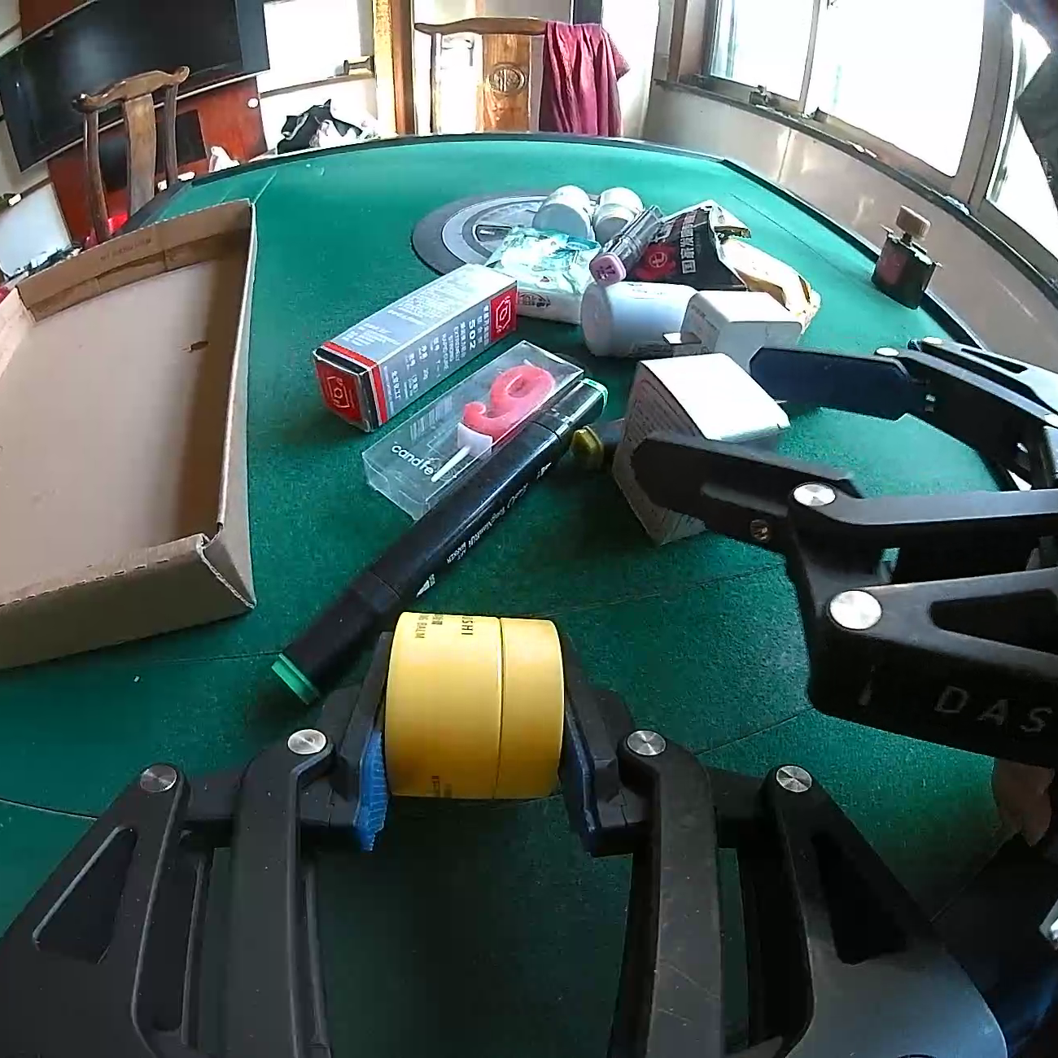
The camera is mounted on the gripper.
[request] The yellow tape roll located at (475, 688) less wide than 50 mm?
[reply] yes
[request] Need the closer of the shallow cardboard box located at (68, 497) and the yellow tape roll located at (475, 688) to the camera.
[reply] the yellow tape roll
